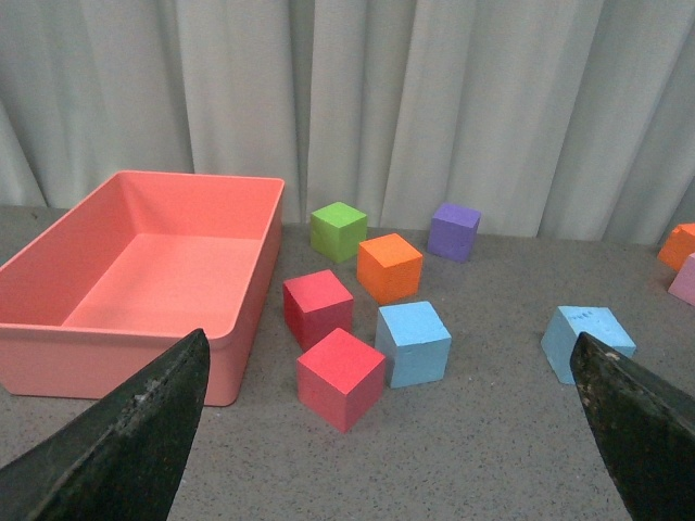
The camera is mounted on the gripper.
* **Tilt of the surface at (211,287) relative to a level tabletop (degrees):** 0°
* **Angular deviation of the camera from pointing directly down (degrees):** 57°
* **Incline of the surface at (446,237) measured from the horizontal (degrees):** 88°
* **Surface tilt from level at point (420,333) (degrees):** 1°
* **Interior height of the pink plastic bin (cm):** 9.9 centimetres
